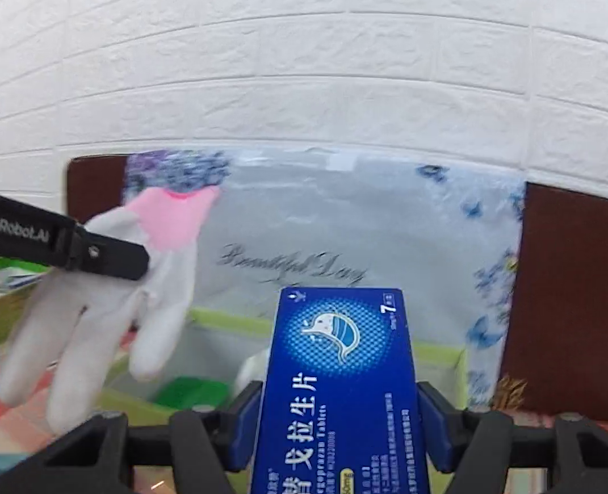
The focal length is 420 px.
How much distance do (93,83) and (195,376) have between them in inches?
17.99

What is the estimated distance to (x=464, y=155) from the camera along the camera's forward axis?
391 millimetres

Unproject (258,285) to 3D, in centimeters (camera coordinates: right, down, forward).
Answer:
(-5.2, 4.3, 47.5)

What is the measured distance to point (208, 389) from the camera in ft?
1.188

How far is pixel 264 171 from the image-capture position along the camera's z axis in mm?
448

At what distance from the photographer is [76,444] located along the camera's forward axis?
0.072 metres

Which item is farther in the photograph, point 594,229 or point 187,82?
point 187,82

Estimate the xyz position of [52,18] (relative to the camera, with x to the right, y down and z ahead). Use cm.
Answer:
(-45.1, -41.5, 57.1)

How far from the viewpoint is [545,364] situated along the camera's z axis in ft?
1.212

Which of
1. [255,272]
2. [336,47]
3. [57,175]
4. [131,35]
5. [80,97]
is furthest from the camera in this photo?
[57,175]

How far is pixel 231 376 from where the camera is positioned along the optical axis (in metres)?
0.417

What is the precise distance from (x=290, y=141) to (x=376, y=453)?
0.394m

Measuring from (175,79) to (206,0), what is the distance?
11.1cm

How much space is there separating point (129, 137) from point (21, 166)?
1.020 feet

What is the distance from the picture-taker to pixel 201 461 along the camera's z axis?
70mm

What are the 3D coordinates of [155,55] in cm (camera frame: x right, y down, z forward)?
(-20.2, -26.0, 50.3)

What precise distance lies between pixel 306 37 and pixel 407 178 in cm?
19.5

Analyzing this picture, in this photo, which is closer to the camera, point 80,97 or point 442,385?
point 442,385

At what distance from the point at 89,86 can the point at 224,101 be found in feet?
0.848

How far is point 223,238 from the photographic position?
0.480 metres

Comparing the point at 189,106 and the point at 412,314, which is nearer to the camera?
the point at 412,314

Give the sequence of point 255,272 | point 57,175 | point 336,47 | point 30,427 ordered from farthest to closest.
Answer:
1. point 57,175
2. point 255,272
3. point 336,47
4. point 30,427

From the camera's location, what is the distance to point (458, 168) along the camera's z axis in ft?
1.257
